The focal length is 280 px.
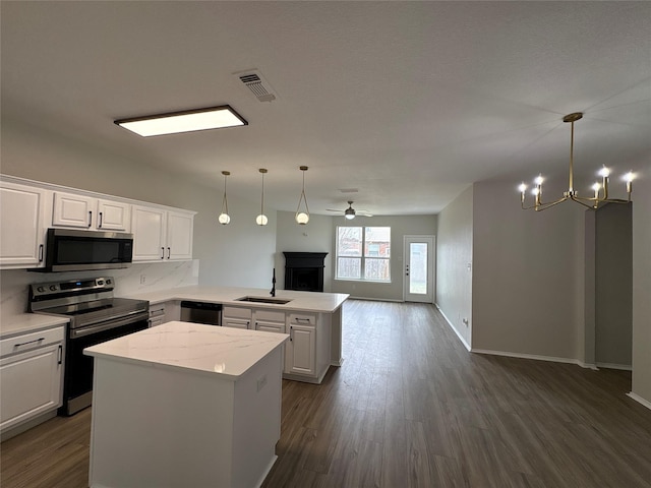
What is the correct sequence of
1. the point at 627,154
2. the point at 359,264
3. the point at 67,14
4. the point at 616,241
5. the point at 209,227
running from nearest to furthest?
the point at 67,14 < the point at 627,154 < the point at 616,241 < the point at 209,227 < the point at 359,264

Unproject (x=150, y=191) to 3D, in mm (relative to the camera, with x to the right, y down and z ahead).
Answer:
(-2455, -733, 3947)

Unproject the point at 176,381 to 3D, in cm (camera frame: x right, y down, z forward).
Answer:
(-81, 75, 153)

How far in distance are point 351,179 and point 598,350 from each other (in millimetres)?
4122

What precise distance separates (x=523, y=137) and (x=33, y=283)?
4706 mm

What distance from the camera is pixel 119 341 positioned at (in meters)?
1.83

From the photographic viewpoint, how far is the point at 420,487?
70.7 inches

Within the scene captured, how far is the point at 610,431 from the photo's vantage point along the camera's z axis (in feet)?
7.88

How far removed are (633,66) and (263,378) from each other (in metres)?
2.80

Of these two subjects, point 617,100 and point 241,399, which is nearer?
point 241,399

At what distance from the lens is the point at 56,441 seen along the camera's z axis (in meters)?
2.14

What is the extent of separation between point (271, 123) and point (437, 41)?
144 cm

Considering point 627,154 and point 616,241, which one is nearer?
point 627,154

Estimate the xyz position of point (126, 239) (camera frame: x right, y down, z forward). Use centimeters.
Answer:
(-223, -5, 316)

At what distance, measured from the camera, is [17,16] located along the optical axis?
1339 millimetres

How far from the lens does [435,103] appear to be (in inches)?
79.0

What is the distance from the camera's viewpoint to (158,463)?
5.12ft

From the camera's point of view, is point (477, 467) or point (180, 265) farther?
point (180, 265)

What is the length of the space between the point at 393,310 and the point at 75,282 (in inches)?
241

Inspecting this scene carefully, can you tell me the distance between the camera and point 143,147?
124 inches

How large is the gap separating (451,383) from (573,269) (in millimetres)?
2476

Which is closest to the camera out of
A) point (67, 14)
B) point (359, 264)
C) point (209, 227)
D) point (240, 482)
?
point (67, 14)

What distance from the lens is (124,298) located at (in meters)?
3.35
